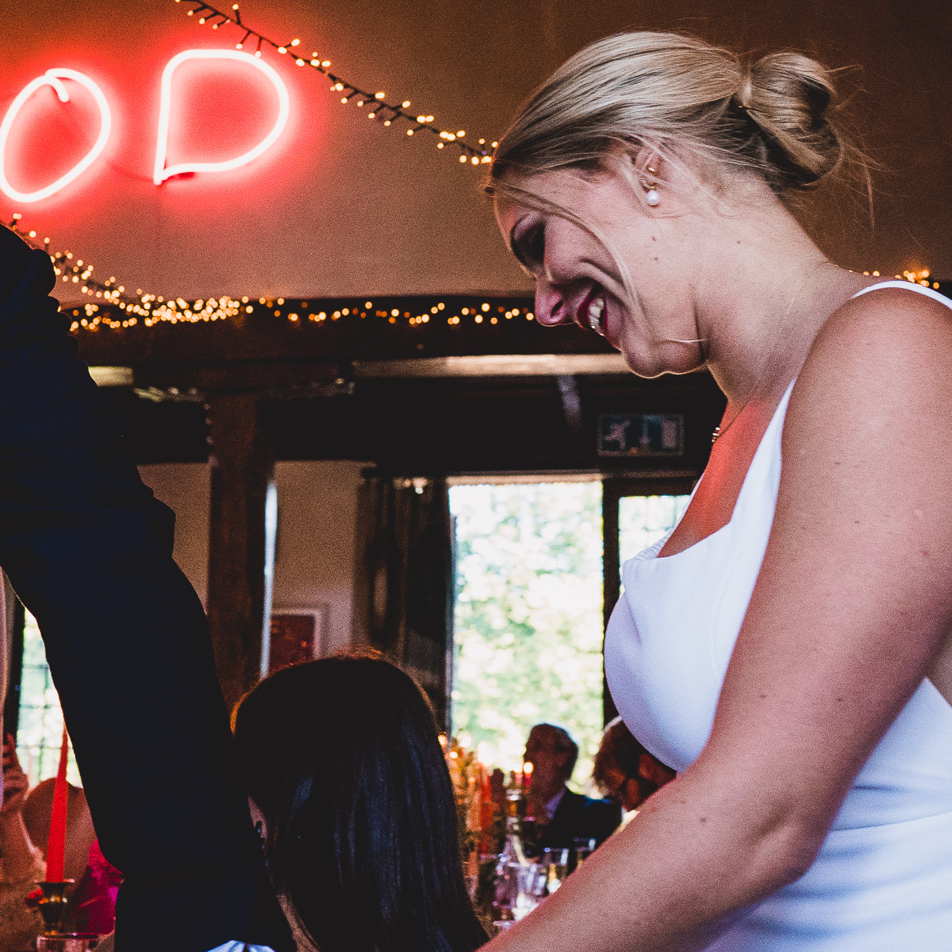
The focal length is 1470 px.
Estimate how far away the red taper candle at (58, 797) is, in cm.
232.7
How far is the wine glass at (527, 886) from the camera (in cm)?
358.6
